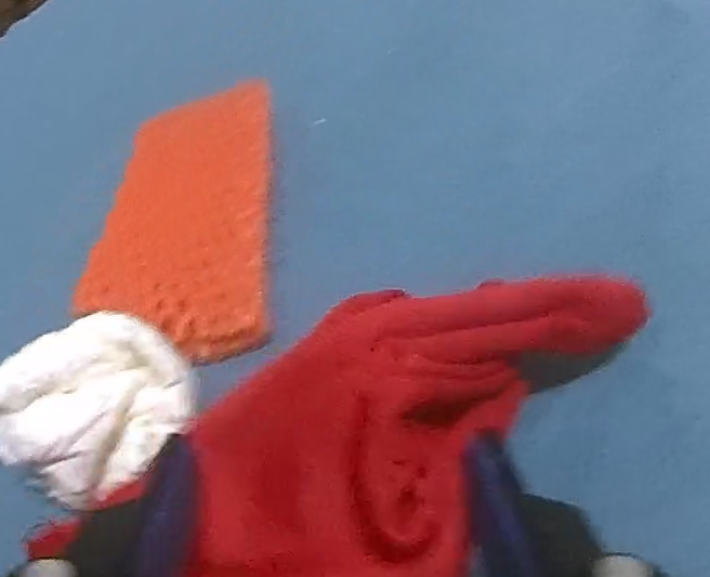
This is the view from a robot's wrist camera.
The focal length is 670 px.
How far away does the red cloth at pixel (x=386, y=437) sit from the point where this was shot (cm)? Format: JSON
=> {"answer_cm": 13.7}
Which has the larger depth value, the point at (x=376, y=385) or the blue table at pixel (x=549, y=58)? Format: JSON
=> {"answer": "blue table at pixel (x=549, y=58)"}
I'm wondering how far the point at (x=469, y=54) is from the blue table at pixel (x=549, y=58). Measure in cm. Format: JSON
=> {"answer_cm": 3.6}
